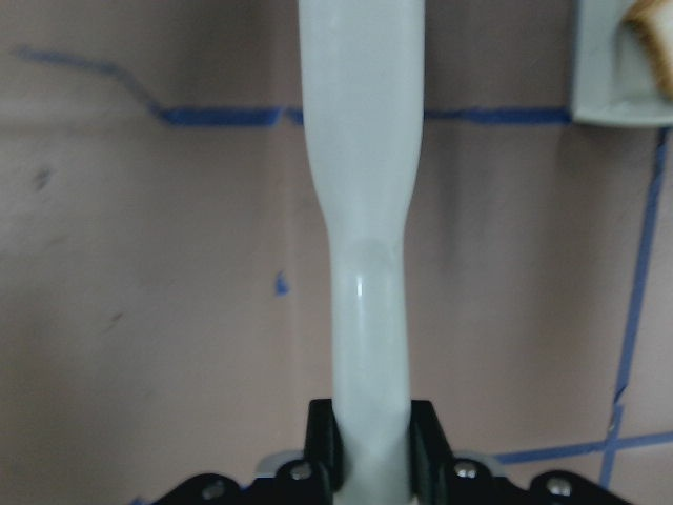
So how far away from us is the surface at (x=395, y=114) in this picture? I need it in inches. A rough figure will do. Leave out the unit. 6
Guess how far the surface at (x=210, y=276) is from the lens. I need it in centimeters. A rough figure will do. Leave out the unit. 28
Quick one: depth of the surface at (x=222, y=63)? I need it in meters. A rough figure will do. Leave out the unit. 0.25
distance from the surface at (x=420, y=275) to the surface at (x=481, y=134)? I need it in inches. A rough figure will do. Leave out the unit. 4
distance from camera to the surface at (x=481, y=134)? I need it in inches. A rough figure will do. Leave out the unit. 11
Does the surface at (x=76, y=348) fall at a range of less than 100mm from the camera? No.
